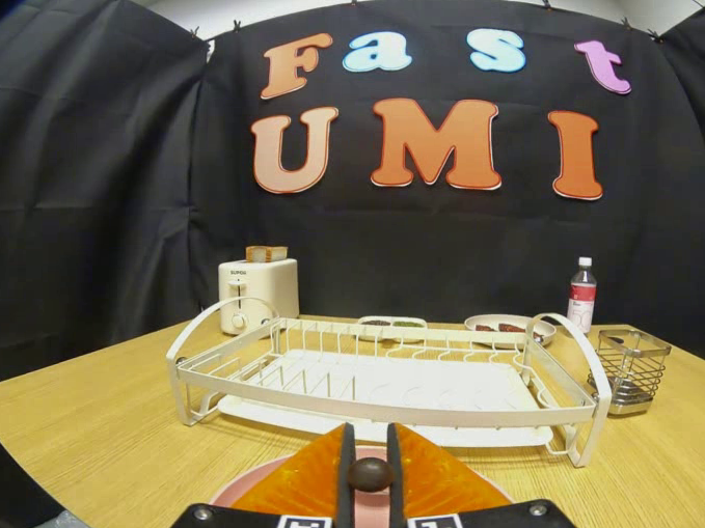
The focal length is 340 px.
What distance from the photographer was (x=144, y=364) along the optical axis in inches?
17.09

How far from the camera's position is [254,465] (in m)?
0.226

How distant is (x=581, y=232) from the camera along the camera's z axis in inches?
29.20

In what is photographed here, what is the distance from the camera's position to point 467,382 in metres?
0.396

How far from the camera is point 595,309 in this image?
73.2 centimetres

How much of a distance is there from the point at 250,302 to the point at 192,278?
19.79 inches

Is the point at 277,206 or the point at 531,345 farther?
the point at 277,206

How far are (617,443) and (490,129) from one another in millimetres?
858

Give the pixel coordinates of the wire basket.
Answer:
(630, 368)

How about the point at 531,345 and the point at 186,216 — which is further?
the point at 186,216

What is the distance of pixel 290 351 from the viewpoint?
1.684ft

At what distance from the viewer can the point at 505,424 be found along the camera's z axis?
20.5 cm

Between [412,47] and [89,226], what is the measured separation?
1090mm

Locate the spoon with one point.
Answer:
(369,473)

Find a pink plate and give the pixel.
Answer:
(240,490)

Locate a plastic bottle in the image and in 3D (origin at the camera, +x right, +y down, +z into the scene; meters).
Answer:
(581, 296), at (0.478, 0.069, 0.591)

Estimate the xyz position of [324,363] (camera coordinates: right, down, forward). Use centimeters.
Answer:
(-4.1, 16.3, 46.5)

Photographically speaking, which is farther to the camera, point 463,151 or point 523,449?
point 463,151

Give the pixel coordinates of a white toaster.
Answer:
(258,289)

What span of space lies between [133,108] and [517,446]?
1.203 metres

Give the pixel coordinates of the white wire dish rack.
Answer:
[380,388]

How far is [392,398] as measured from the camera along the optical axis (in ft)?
1.159

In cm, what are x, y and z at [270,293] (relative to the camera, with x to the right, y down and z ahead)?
(-15.1, 6.0, 60.9)
